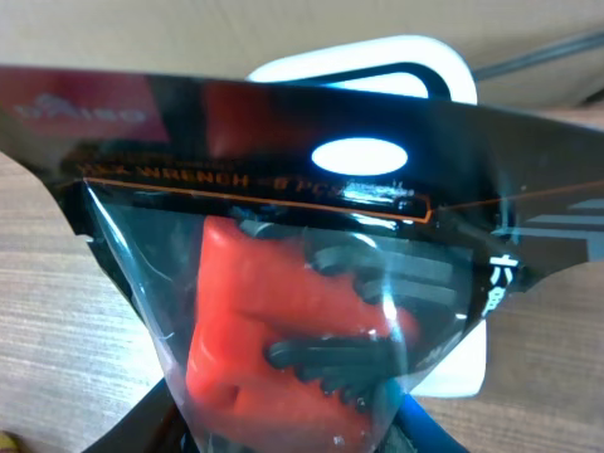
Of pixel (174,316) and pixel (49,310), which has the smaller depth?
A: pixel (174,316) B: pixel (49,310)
A
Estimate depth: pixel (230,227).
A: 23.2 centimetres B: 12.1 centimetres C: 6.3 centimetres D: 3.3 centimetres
C
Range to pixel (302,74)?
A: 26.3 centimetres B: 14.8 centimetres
B
